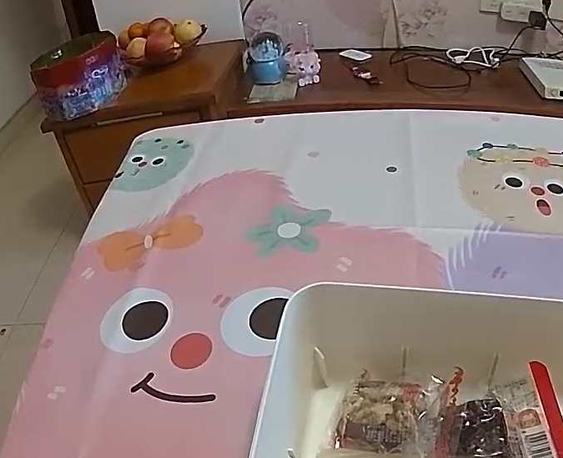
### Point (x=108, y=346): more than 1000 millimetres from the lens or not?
No

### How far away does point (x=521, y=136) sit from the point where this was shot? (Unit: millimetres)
563 millimetres

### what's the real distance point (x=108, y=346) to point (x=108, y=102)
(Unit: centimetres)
102.1 centimetres

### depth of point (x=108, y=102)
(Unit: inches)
50.1 inches

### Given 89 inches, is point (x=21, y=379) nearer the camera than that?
Yes

